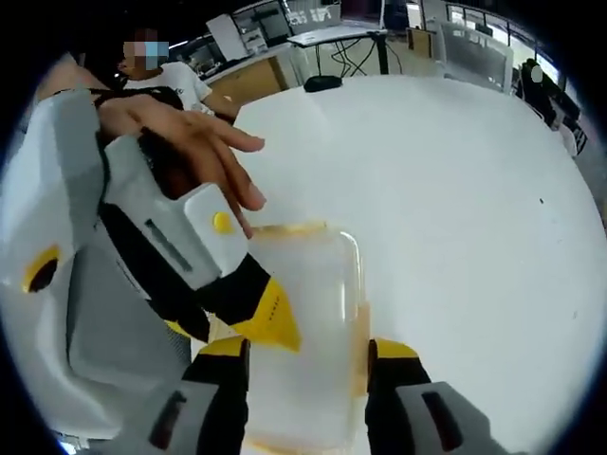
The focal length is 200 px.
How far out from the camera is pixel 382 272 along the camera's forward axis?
192 millimetres

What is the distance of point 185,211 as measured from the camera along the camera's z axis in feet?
0.18

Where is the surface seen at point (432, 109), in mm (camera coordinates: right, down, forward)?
(266, -273, 287)

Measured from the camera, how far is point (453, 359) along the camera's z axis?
13.1 cm

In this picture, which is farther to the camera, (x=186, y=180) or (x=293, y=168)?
(x=293, y=168)

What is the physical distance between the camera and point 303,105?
38.0 centimetres

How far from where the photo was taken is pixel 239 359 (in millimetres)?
78

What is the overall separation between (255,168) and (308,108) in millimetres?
197

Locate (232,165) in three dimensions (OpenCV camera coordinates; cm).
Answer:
(-4.3, -4.4, 10.8)

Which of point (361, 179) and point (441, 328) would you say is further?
point (361, 179)

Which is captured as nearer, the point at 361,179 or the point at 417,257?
the point at 417,257

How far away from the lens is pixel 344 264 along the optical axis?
0.676 feet

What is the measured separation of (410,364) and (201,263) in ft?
0.31

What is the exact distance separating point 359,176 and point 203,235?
0.23 meters

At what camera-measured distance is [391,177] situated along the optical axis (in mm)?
238

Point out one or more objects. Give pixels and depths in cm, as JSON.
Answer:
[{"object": "container", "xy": [308, 303], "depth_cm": 19.8}]

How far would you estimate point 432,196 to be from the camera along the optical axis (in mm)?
212

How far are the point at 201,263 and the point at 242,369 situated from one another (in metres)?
0.05
